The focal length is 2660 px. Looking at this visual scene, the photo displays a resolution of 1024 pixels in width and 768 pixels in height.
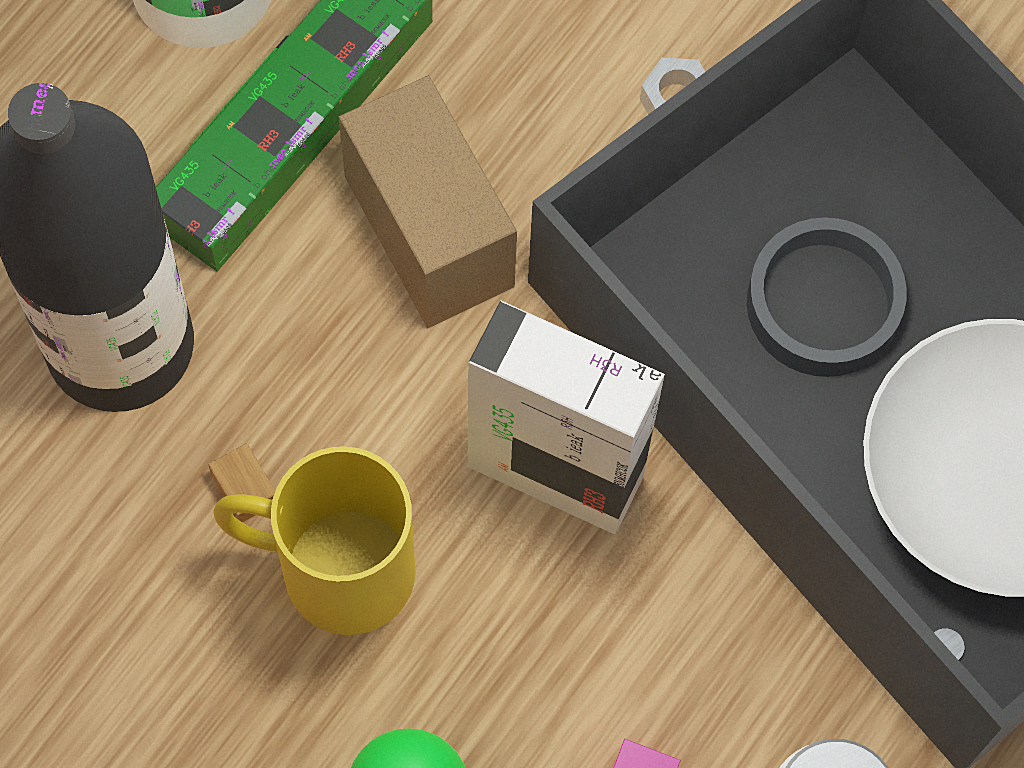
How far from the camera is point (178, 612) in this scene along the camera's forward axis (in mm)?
1508

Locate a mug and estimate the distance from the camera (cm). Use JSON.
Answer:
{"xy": [336, 536], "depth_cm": 152.1}

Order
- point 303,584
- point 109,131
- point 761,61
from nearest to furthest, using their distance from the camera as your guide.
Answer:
point 109,131
point 303,584
point 761,61

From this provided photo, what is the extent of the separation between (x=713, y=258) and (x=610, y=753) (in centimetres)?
30.4

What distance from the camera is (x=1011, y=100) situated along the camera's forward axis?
4.935ft

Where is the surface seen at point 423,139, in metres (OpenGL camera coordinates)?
(-0.050, 0.139, -1.515)

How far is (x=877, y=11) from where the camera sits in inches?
61.95

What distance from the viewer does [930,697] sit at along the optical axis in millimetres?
1440

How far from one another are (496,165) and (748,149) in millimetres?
152

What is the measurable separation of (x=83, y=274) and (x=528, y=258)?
0.33 metres

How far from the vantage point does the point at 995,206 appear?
1598mm

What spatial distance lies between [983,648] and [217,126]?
0.54 meters

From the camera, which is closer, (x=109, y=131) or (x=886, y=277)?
(x=109, y=131)

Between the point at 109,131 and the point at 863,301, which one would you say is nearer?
the point at 109,131

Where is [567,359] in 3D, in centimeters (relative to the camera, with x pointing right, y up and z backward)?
(2.9, 1.3, -137.5)

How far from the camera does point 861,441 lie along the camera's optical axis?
5.074 ft

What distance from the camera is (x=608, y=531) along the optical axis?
1527 millimetres

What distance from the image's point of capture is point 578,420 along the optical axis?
54.23 inches
